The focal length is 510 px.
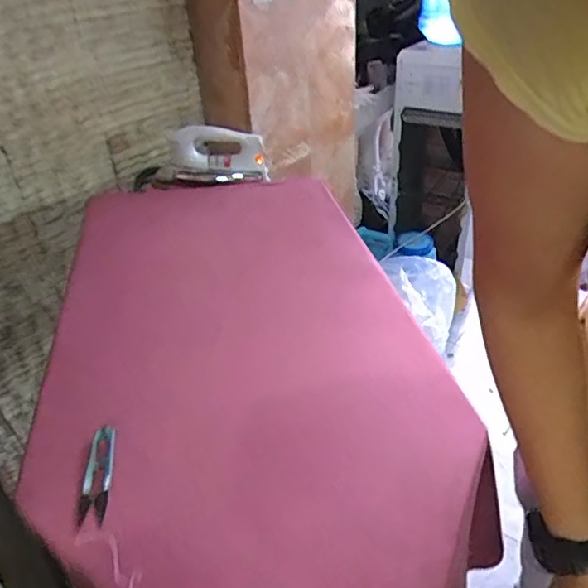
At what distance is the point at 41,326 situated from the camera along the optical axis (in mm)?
1092

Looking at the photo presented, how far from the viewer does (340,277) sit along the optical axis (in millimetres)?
786

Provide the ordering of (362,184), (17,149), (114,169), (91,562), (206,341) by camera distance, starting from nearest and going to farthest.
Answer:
(91,562)
(206,341)
(17,149)
(114,169)
(362,184)

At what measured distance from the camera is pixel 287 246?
0.848 meters

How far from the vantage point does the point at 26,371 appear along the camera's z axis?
1.102 m

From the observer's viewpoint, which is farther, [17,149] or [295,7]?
[295,7]

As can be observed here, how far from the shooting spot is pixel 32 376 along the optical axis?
1116mm

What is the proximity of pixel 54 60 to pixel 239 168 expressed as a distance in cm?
39.8

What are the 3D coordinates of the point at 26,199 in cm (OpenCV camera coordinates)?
(-51.7, -18.3, 99.3)

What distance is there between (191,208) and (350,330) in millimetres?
413

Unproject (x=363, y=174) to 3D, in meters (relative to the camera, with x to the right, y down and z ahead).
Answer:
(0.282, -0.482, 2.072)

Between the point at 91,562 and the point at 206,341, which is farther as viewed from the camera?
the point at 206,341

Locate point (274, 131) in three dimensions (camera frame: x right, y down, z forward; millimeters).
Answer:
(-46, -387, 1225)

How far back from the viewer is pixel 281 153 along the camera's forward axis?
4.154 ft

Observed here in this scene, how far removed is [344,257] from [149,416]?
416 mm

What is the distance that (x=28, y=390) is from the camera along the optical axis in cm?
111.9

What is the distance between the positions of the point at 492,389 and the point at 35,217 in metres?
1.416

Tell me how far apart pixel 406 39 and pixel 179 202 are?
44.51 inches

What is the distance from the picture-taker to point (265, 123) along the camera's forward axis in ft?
3.908

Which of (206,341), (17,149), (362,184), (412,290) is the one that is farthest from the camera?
(362,184)

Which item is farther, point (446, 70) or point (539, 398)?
point (446, 70)

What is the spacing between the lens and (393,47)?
167.5cm

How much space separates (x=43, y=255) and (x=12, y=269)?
6.4 centimetres
